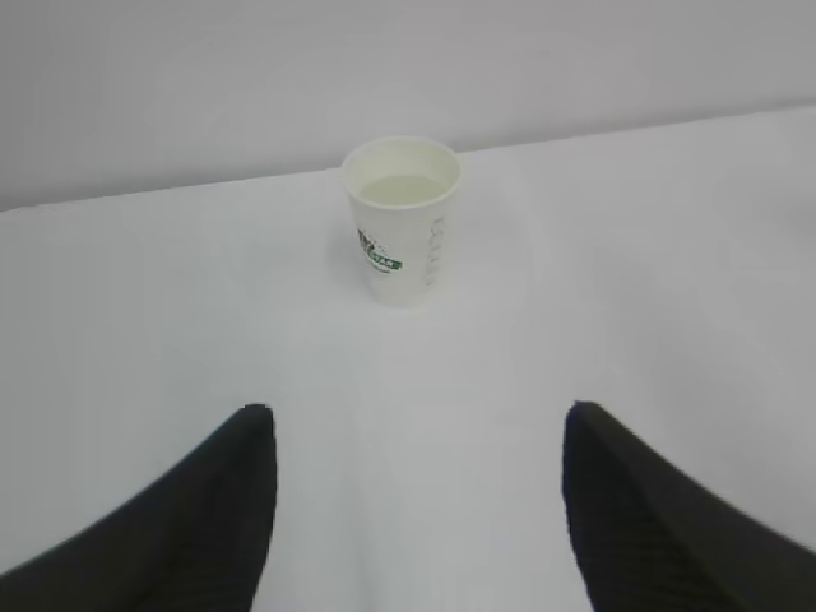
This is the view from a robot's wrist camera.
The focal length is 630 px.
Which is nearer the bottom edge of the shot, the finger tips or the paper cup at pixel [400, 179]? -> The finger tips are nearer the bottom of the shot than the paper cup at pixel [400, 179].
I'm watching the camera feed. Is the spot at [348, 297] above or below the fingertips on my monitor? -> In the photo, the spot at [348, 297] is above the fingertips.
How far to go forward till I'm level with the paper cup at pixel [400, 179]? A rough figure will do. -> 15in ahead.
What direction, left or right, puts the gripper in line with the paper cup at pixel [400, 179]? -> For the paper cup at pixel [400, 179], it's left.
